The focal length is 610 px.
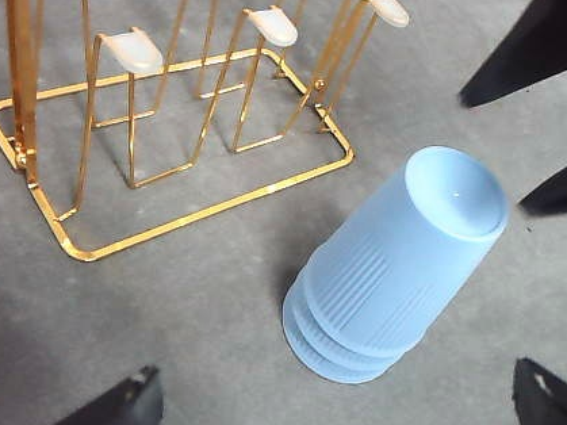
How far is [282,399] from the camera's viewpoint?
0.376 metres

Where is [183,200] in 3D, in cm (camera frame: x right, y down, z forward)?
(-7.0, -0.8, 44.2)

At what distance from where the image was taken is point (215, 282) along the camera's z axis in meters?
0.411

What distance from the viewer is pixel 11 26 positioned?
0.319 meters

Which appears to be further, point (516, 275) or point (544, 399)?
point (516, 275)

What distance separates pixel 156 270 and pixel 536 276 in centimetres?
30.7

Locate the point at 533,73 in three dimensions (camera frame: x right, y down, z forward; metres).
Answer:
(0.109, -0.061, 0.263)

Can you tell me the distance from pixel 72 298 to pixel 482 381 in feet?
0.912

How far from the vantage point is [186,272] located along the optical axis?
40.9 centimetres

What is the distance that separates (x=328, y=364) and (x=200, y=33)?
1.050ft

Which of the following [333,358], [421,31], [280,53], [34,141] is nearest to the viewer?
[333,358]

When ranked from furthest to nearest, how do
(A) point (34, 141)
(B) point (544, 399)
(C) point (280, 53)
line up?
(C) point (280, 53), (A) point (34, 141), (B) point (544, 399)

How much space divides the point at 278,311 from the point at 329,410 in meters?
0.073

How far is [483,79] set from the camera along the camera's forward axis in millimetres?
266

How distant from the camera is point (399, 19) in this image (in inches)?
15.24

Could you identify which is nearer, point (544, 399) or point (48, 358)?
point (544, 399)

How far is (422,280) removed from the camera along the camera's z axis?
0.998ft

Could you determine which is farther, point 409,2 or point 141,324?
point 409,2

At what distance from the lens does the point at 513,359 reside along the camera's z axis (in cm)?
44.2

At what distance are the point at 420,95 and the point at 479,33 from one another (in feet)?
0.528

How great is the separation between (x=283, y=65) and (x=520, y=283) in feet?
0.916

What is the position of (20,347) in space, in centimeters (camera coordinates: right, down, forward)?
(-14.4, 7.5, 35.4)

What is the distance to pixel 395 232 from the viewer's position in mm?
296
